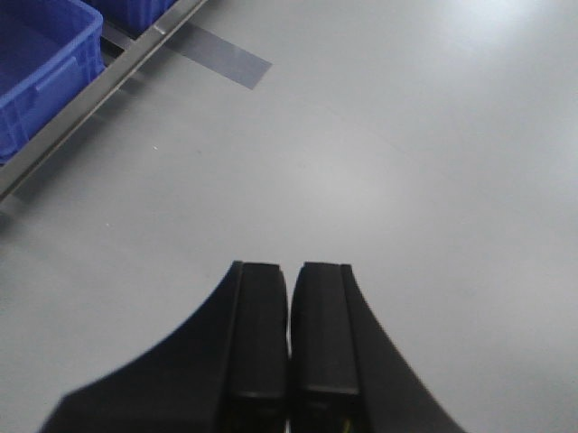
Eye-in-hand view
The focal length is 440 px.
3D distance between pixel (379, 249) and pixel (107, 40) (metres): 0.89
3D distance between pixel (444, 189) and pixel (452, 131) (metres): 0.23
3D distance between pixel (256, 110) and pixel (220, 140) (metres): 0.16
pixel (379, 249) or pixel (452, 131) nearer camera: pixel (379, 249)
